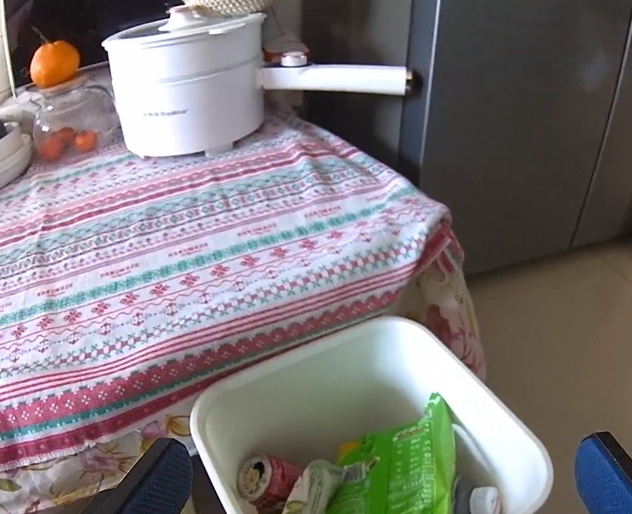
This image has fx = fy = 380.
What's the straight distance from the spot at pixel (162, 40) over to the spot at pixel (402, 196) in millimetres?
341 mm
What's the straight distance from the spot at pixel (630, 489) over to the spot at pixel (551, 338) in millimetres?
744 mm
What's the straight distance from the spot at pixel (565, 35) over to the spot at pixel (417, 297) in millimetres?
490 mm
I'd like the distance from the camera to the spot at pixel (162, 40). Use millimetres.
463 mm
I'd like the distance from the camera to the spot at pixel (565, 35). Use millimetres.
552 mm
please estimate depth for the spot at pixel (472, 455)
Use millimetres.
343 mm
I'm trying to figure out if the spot at pixel (417, 297) or the spot at pixel (630, 489) is closer to the camera. Which?
The spot at pixel (630, 489)
Between the spot at pixel (551, 338) and the spot at pixel (402, 196), which is nearer the lens?
The spot at pixel (402, 196)
